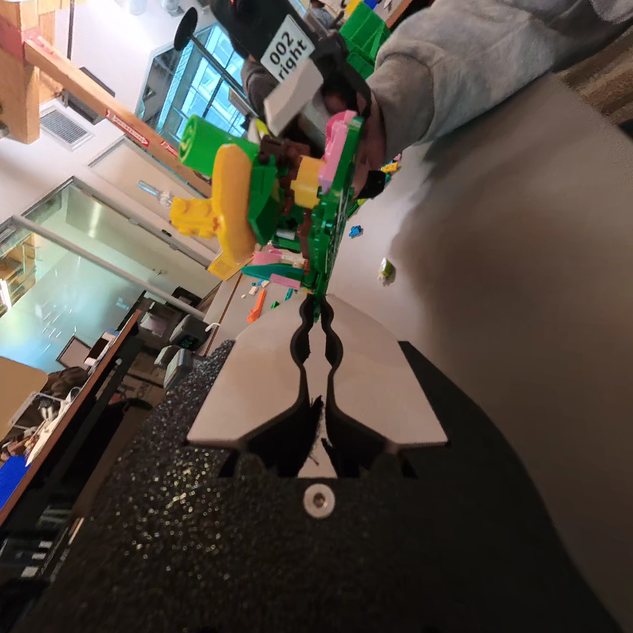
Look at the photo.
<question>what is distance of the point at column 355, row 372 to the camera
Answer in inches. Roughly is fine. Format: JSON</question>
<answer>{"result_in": 3}</answer>
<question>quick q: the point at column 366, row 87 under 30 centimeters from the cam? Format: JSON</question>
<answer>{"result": true}</answer>
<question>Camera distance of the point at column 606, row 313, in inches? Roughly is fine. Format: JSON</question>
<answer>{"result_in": 4}</answer>
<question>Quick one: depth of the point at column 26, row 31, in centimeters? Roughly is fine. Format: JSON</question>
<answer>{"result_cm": 250}</answer>
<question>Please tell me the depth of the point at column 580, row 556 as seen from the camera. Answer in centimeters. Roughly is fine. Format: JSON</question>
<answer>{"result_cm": 9}</answer>
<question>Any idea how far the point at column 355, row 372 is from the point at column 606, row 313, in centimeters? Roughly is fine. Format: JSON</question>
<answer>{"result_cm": 12}</answer>
